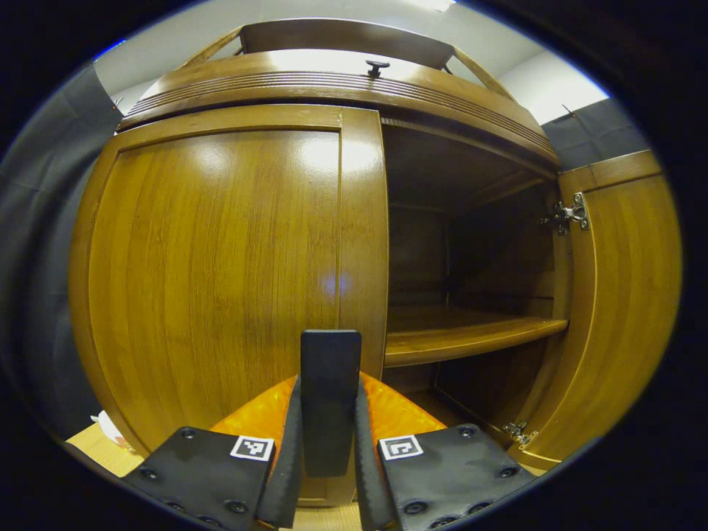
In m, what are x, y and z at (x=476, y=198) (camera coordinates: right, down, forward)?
(0.229, -0.139, 0.377)

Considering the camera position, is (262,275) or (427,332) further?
(427,332)

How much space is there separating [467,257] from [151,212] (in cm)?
52.4

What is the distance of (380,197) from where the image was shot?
16.2 cm

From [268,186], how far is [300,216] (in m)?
0.034

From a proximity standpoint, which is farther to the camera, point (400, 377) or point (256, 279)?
point (400, 377)

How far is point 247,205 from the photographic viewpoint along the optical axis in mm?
143

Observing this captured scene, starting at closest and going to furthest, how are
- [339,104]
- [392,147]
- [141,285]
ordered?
[141,285] → [339,104] → [392,147]

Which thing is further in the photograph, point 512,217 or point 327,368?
point 512,217

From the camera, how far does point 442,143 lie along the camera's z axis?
20.5 cm

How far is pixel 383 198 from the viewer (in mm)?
162

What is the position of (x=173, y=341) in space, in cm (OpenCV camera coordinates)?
(-12.8, 6.3, 12.5)

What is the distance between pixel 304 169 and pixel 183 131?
12.1 cm

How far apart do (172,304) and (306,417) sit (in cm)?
12.2

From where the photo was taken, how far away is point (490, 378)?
1.109ft

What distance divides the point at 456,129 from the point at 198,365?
0.331 meters

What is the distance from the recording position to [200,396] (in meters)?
0.125

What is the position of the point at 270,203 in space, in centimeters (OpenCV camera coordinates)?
(-5.6, -4.8, 14.7)

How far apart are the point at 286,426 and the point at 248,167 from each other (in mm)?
180

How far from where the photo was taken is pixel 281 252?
14.7cm

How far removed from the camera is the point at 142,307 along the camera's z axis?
119 mm

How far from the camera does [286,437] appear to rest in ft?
0.222

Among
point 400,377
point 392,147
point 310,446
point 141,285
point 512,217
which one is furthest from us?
point 400,377
